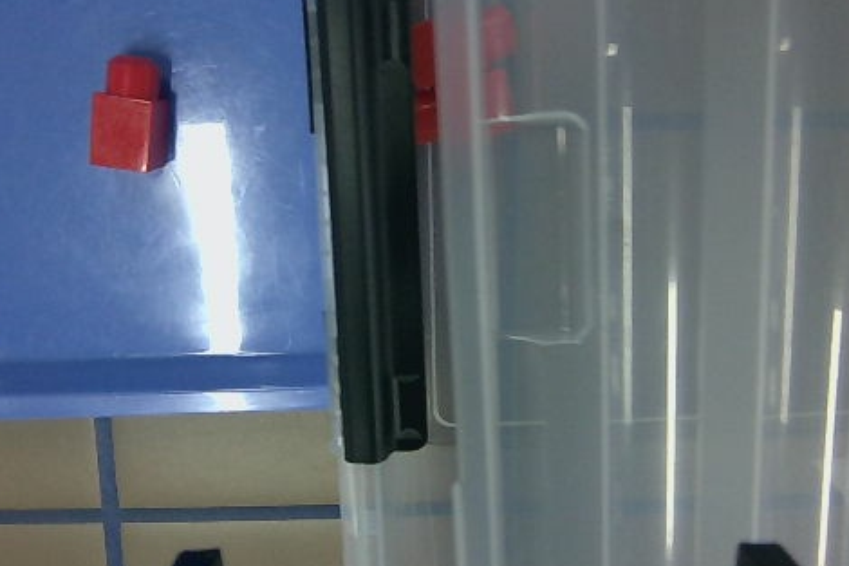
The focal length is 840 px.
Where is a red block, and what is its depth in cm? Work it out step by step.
Position in the image: (129, 114)
Edges: (130, 56), (130, 170)
Apparent size = 170 - 56 = 114 px
Actual size ≈ 5.9 cm
Depth = focal length * actual size / apparent size = 840 * 5.9 / 114 = 43.5 cm
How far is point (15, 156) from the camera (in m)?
0.463
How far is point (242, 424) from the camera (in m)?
0.504
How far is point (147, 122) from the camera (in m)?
0.433
